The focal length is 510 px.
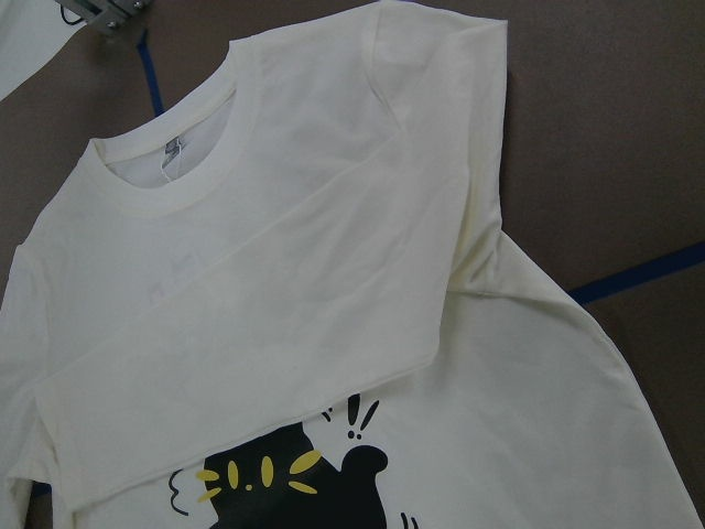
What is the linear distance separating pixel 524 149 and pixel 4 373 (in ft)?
1.665

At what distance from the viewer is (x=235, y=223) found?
0.398m

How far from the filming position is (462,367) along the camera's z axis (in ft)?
1.014

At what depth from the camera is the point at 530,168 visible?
1.013 feet

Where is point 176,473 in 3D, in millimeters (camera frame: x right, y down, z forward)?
(-135, 161, 389)

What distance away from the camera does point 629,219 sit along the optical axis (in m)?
0.283

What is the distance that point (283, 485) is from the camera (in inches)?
13.78

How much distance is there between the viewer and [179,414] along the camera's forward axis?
0.394 metres

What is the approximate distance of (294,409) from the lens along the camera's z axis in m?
0.353

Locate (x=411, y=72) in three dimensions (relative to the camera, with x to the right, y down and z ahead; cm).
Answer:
(4.0, -13.1, 35.1)

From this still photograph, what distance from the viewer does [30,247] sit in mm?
497

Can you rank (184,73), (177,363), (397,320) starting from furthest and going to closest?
(184,73) → (177,363) → (397,320)

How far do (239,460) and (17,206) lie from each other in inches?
14.07

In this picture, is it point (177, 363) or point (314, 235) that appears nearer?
point (314, 235)

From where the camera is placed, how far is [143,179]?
44.4cm

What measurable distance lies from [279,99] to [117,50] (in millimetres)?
197

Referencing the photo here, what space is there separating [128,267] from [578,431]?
36.6 centimetres

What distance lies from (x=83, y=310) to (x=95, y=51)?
0.813 ft

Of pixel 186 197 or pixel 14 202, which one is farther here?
pixel 14 202

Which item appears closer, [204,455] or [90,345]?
[204,455]

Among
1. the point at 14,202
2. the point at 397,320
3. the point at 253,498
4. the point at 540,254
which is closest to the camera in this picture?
the point at 540,254

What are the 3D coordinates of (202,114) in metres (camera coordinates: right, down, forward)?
(-0.127, -0.124, 0.426)

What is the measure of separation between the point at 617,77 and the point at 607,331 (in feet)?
0.481
